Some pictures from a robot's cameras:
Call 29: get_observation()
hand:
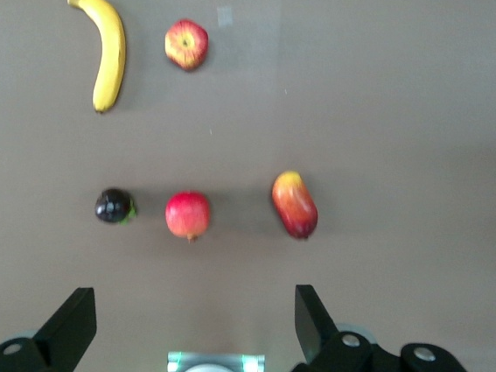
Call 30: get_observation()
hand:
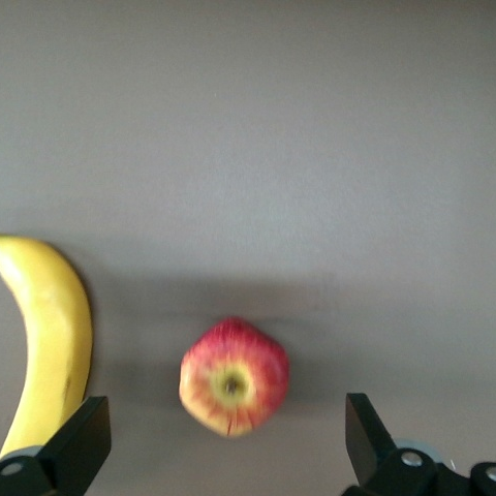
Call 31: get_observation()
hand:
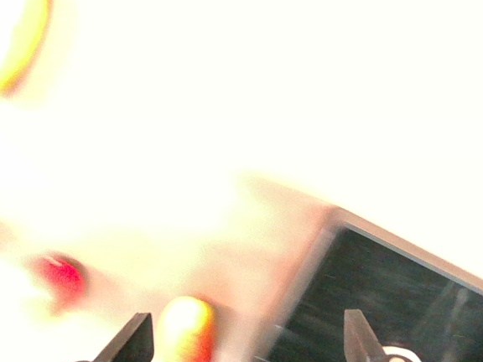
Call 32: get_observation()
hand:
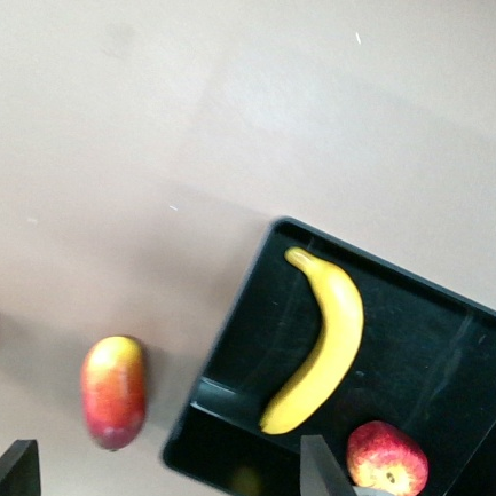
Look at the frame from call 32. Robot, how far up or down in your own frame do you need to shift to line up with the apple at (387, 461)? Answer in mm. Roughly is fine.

Down by 137 millimeters

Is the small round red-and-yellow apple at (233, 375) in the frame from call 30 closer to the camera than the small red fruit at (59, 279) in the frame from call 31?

Yes

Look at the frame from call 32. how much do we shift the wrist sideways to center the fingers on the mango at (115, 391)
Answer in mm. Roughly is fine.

Left by 73 millimeters

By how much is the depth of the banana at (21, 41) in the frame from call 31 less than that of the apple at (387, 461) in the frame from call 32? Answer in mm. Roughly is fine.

84 millimeters

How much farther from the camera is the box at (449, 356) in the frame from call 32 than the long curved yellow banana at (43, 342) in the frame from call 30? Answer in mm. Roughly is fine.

175 millimeters

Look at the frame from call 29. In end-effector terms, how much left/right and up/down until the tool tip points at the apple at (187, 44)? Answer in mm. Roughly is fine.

Left by 39 millimeters; up by 219 millimeters

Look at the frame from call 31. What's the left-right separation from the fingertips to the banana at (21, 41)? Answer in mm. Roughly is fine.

Left by 257 millimeters

